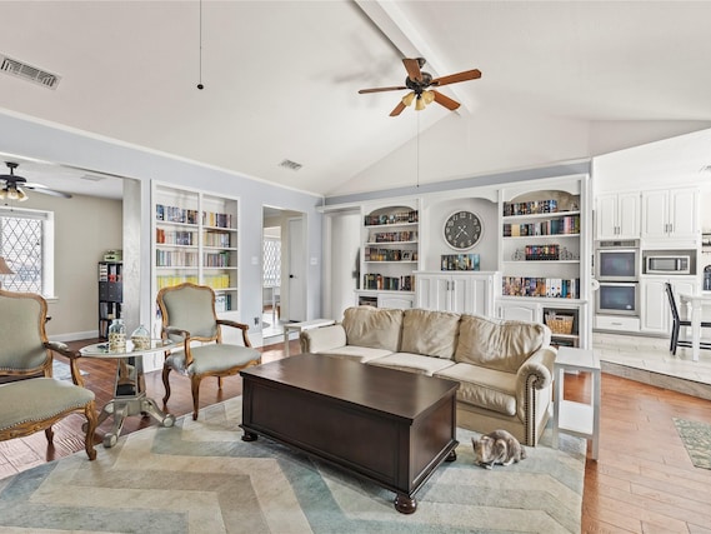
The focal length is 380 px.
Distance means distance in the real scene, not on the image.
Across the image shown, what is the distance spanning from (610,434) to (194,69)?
4.59 meters

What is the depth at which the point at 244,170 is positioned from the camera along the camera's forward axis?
5.40 metres

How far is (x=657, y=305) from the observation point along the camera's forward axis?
597 centimetres

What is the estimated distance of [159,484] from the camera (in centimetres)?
210

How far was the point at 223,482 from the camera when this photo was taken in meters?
2.13

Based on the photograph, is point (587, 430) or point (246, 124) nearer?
point (587, 430)

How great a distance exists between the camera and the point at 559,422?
267 cm

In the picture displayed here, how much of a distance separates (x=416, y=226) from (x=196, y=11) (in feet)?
13.0

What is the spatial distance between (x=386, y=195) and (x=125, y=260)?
387 cm

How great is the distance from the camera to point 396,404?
6.82 feet

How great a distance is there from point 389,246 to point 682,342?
4.21 metres

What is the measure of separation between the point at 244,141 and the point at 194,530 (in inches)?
164

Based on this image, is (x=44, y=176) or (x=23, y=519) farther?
(x=44, y=176)

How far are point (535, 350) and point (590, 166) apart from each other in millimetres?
2833

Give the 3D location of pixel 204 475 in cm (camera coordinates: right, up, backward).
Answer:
(-88, -122, -219)

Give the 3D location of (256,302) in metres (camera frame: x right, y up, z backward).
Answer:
(-1.51, -0.53, -5.76)

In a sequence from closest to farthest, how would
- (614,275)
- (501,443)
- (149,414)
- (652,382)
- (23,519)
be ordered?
(23,519)
(501,443)
(149,414)
(652,382)
(614,275)

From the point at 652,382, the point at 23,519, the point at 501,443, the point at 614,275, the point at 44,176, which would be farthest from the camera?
the point at 614,275

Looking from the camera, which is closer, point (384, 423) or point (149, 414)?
point (384, 423)

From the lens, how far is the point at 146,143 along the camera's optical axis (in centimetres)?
423

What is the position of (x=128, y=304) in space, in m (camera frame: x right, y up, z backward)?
(-2.68, -0.44, -4.41)

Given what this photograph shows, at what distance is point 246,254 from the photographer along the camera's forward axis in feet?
18.3

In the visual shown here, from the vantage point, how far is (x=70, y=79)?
10.3 feet
